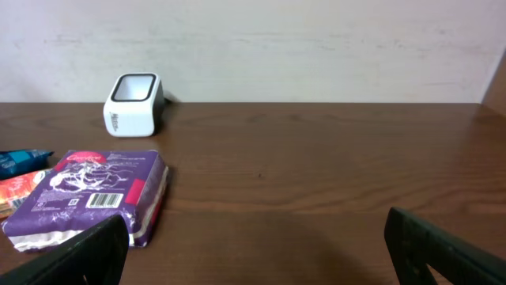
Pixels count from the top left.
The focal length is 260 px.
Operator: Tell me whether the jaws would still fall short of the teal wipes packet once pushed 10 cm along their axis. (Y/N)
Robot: Y
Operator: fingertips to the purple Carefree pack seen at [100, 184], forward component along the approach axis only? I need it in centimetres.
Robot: 15.6
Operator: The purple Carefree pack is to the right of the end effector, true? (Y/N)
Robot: N
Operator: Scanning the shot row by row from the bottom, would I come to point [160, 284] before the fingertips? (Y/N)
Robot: Y
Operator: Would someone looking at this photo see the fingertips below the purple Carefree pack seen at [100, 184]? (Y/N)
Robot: Y
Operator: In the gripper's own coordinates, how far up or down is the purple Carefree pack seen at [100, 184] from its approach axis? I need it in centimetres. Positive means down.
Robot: 8.4
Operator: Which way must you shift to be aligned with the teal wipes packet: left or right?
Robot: left
